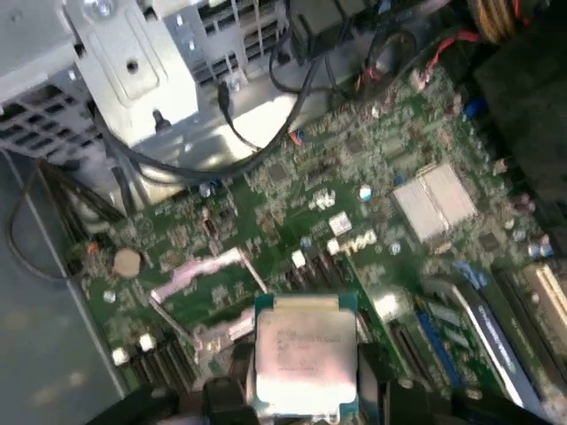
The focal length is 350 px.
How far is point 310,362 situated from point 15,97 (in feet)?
0.64

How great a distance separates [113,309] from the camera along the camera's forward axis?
9.76 inches

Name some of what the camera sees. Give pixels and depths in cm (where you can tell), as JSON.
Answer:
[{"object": "thin lever rod", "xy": [253, 273]}, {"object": "cpu", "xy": [306, 352], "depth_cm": 15.0}]

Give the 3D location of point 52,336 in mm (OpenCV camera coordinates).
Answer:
(-135, 71, 206)

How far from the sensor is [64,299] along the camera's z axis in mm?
232

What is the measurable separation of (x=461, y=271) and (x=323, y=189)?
108mm

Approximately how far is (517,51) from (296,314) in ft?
0.60

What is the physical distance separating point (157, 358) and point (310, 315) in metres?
0.14

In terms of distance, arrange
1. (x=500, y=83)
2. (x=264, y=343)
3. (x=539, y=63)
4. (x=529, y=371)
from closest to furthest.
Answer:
(x=264, y=343) → (x=539, y=63) → (x=500, y=83) → (x=529, y=371)

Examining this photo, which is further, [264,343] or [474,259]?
[474,259]

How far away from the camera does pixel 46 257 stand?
23.5 centimetres

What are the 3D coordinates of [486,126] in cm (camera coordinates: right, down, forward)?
(14.4, -6.3, 24.4)

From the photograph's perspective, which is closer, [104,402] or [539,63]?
[539,63]

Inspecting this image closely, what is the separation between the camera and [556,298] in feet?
0.76

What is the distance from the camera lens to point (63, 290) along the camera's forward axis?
0.23m

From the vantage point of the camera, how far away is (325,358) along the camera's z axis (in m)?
0.15

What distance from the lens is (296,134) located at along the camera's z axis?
0.24m

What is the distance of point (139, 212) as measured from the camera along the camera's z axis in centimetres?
25.2
